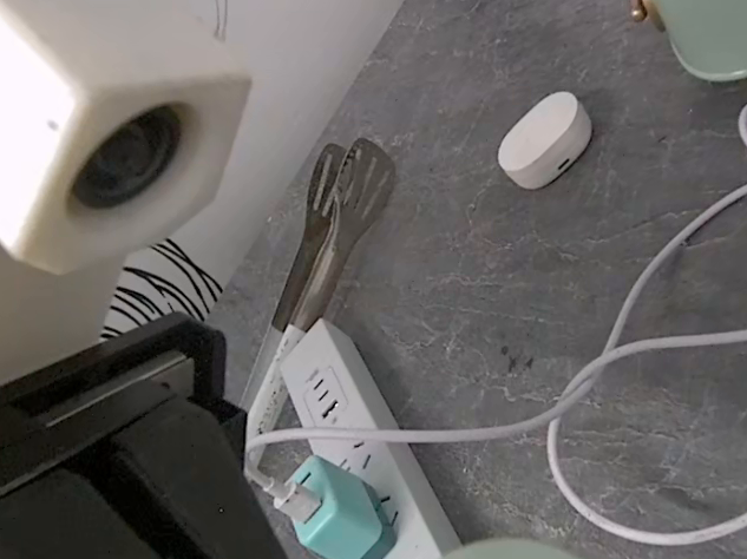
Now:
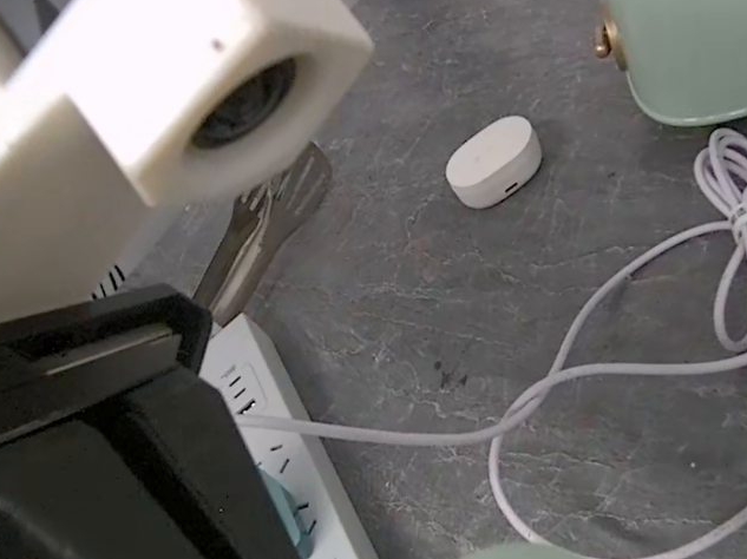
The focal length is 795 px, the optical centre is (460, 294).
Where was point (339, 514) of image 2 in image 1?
[418, 504]
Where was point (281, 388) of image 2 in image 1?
[360, 387]
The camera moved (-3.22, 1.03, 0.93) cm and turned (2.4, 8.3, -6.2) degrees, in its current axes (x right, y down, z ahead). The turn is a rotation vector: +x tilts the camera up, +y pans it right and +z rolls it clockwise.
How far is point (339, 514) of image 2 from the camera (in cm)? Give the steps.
Match in image 1: (418, 504)
Lens distortion: small, but non-square pixels can throw off triangulation
Depth: about 34.6 cm
